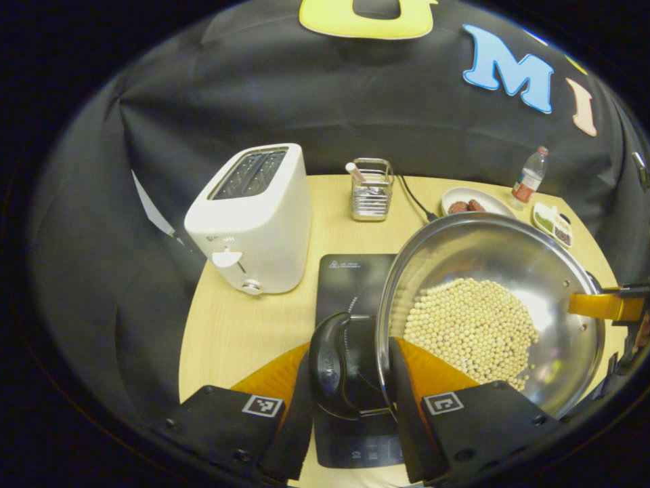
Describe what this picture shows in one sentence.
A gripper holds the handle of a shiny metal pan containing small pale round pieces over a black cooktop, on a light wooden table with a white toaster, a grater-like metal item, a bottle and dishes of food.

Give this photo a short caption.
Gripper holding a pan by its handle

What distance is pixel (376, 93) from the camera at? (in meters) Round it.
about 0.37m

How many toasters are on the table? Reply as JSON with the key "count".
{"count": 1}

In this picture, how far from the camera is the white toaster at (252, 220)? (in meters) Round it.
about 0.22m

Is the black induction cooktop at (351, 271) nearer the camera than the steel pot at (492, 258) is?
nope

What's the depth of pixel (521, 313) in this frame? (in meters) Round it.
about 0.17m

